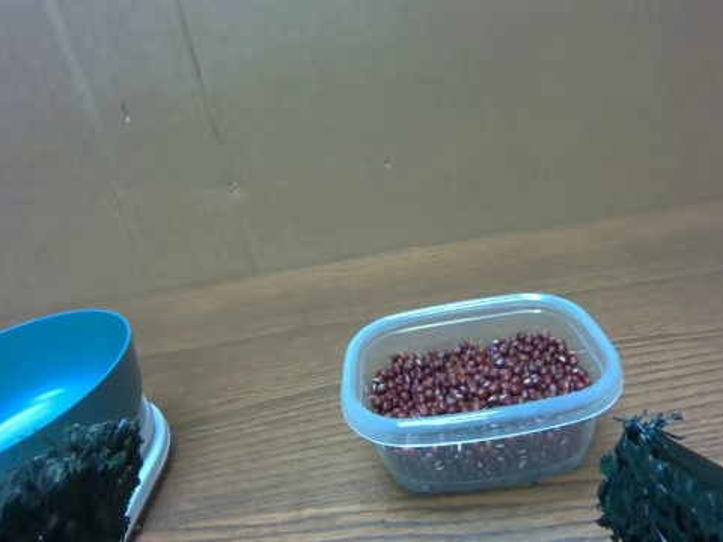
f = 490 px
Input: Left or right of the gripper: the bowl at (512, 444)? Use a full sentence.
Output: With respect to the fingers, the bowl at (512, 444) is located on the right.
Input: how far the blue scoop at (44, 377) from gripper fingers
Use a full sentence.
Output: The gap from the gripper tips to the blue scoop at (44, 377) is around 395 millimetres.
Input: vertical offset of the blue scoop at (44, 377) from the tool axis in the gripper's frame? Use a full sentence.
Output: The up/down offset of the blue scoop at (44, 377) from the tool axis, in the end effector's frame, is 166 millimetres down.
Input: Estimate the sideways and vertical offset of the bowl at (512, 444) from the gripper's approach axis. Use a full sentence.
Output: The sideways and vertical offset from the gripper's axis to the bowl at (512, 444) is 71 millimetres right and 125 millimetres down.
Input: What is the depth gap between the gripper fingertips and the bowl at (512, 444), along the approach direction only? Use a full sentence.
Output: For the fingertips to be even with the bowl at (512, 444), the arm must advance 129 millimetres.
